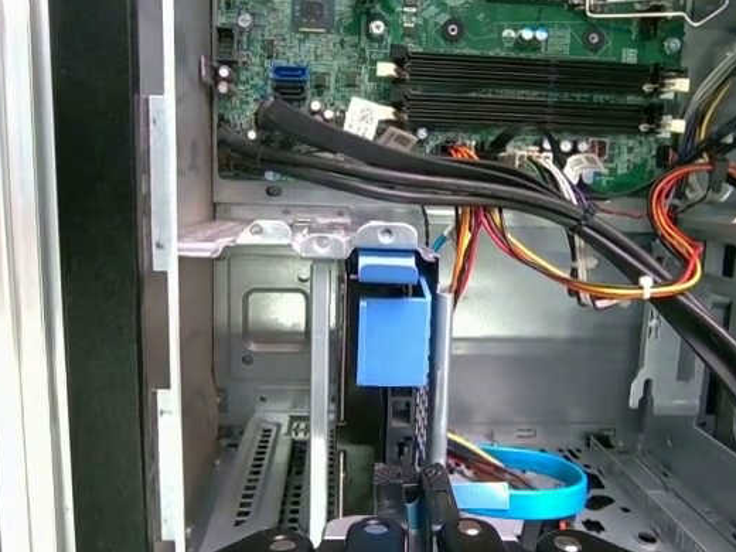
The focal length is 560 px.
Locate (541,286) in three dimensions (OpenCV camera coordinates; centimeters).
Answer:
(10.2, 0.6, 32.6)

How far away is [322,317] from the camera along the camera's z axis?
0.164m

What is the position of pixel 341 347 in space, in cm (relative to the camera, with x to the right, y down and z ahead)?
(-0.8, 2.1, 16.8)

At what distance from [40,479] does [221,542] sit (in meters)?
0.186

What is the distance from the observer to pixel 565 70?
28.6 cm

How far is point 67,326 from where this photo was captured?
0.460 feet

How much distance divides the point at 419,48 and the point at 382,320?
17.8 cm

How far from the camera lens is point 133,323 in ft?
0.464

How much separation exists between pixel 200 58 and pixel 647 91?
0.746ft

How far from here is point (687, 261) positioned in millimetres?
248

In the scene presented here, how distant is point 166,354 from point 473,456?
0.125m

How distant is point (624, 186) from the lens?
0.988 ft

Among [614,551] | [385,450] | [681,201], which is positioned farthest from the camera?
[681,201]

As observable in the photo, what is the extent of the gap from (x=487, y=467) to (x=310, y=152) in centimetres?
14.5

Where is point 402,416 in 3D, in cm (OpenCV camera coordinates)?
(1.1, 4.3, 17.3)

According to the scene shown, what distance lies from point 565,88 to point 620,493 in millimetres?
210

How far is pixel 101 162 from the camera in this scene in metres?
0.134

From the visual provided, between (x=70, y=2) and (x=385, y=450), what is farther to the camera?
(x=385, y=450)

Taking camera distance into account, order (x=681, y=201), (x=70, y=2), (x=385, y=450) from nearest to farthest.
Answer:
(x=70, y=2) → (x=385, y=450) → (x=681, y=201)

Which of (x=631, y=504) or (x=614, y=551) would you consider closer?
(x=614, y=551)

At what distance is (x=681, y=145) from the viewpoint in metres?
0.294

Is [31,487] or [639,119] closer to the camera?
[639,119]

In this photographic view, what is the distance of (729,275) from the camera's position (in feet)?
0.854
